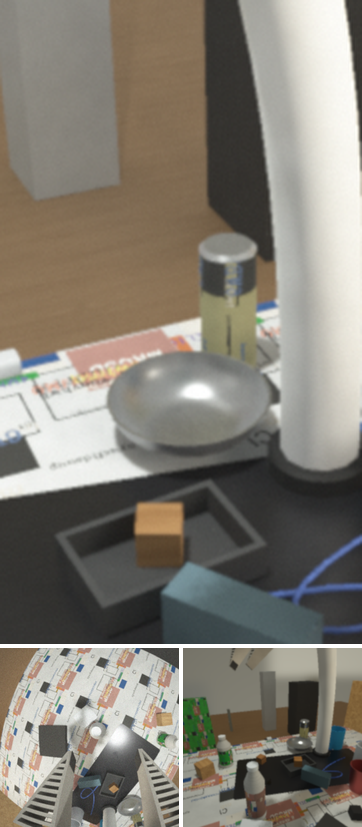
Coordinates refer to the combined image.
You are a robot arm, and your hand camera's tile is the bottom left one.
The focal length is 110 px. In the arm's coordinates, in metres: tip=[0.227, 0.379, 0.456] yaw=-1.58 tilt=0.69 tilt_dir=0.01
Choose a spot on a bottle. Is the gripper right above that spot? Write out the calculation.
Bottle: at (97, 730)
Going straight down, the gripper lands at: (106, 731)
Gap right in the image ≈ -0.024 m
Gap up in the image ≈ 0.015 m
Image right, in the arm's axes = (cos(yaw), sin(yaw)) = (cos(-1.58), sin(-1.58)) = (-0.009, -1.000)
Image up, in the arm's axes = (-sin(yaw), cos(yaw)) = (1.000, -0.009)
Move = gap right × image right + gap up × image up = -0.024 × (-0.009, -1.000) + 0.015 × (1.000, -0.009) = (0.015, 0.024) m
Goal = tip + move = (0.227, 0.379) + (0.015, 0.024) = (0.242, 0.403) m
Length of the move = √(0.015² + 0.024²) = 0.028 m
Lined up (within 0.02 m)? 0.028 ≥ 0.02, so no
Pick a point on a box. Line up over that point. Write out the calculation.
Box: at (85, 717)
Going straight down, the gripper lands at: (106, 731)
Gap right in the image ≈ -0.089 m
Gap up in the image ≈ 0.068 m
Image right, in the arm's axes = (cos(yaw), sin(yaw)) = (cos(-1.58), sin(-1.58)) = (-0.009, -1.000)
Image up, in the arm's axes = (-sin(yaw), cos(yaw)) = (1.000, -0.009)
Move = gap right × image right + gap up × image up = -0.089 × (-0.009, -1.000) + 0.068 × (1.000, -0.009) = (0.069, 0.088) m
Goal = tip + move = (0.227, 0.379) + (0.069, 0.088) = (0.296, 0.467) m
Length of the move = √(0.069² + 0.088²) = 0.112 m
Lined up before the move (within 0.02 m)? 0.112 ≥ 0.02, so no
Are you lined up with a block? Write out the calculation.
Block: at (89, 781)
Going straight down, the gripper lands at: (106, 731)
Gap right in the image ≈ -0.081 m
Gap up in the image ≈ -0.230 m
Image right, in the arm's axes = (cos(yaw), sin(yaw)) = (cos(-1.58), sin(-1.58)) = (-0.009, -1.000)
Image up, in the arm's axes = (-sin(yaw), cos(yaw)) = (1.000, -0.009)
Move = gap right × image right + gap up × image up = -0.081 × (-0.009, -1.000) + (-0.230) × (1.000, -0.009) = (-0.229, 0.083) m
Goal = tip + move = (0.227, 0.379) + (-0.229, 0.083) = (-0.002, 0.462) m
Length of the move = √((-0.229)² + 0.083²) = 0.244 m
Lined up (within 0.02 m)? 0.244 ≥ 0.02, so no
